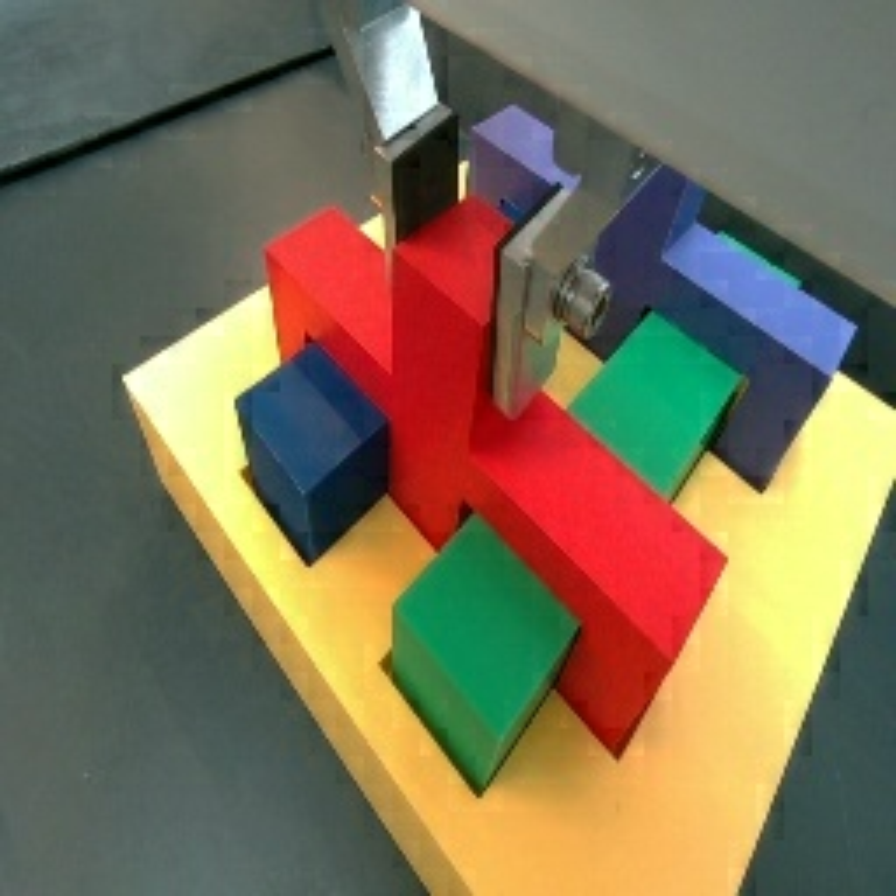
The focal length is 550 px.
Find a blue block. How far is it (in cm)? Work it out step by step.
Position in the image: (316, 446)
Endpoints: (258, 492), (373, 406)
Apparent size = sqrt((373 - 258)^2 + (492 - 406)^2) = 144 px
Actual size: about 4.6 cm
Depth = focal length * actual size / apparent size = 550 * 4.6 / 144 = 17.6 cm
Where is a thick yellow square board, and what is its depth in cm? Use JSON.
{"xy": [687, 799], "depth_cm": 14.9}
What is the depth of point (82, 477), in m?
0.246
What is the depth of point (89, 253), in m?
0.321
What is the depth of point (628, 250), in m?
0.208
